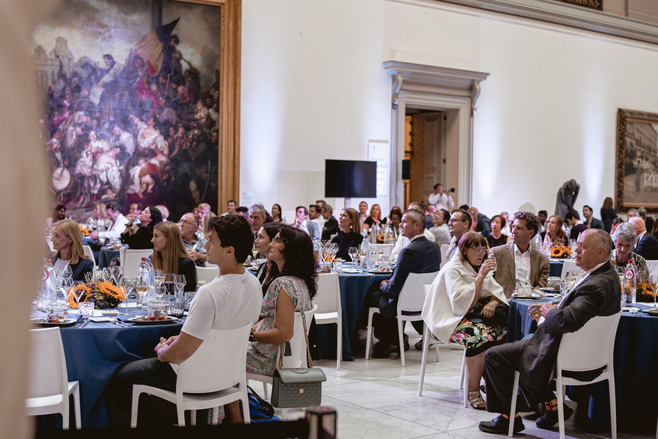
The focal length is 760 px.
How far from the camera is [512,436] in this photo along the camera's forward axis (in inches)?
201

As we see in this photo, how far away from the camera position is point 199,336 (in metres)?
4.03

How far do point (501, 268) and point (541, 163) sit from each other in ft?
35.3

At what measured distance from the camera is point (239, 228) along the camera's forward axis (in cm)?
429

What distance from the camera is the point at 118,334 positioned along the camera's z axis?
4480 mm

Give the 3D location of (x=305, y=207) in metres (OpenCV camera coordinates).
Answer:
(-0.41, -0.21, 13.26)

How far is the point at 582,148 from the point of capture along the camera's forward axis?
17.1m

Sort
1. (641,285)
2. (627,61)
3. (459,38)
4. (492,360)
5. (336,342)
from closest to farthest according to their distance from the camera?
1. (492,360)
2. (641,285)
3. (336,342)
4. (459,38)
5. (627,61)

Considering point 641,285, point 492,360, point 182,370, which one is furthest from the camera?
point 641,285

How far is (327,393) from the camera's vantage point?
612 centimetres

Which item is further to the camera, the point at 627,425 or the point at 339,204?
the point at 339,204

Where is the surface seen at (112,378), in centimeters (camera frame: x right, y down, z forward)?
(-128, 93, 446)

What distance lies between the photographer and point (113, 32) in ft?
38.5

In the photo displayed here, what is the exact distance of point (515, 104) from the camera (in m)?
16.0

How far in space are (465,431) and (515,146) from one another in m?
11.6

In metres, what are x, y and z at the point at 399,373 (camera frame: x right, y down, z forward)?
(0.65, 1.41, 6.93)

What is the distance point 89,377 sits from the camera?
4.41 metres

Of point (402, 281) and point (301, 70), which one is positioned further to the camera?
point (301, 70)

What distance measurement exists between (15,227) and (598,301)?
4.70 m

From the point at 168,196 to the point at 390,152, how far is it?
14.6 feet

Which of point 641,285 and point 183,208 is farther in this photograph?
point 183,208

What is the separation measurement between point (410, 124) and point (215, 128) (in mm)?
9696

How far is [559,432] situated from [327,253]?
4.05 metres
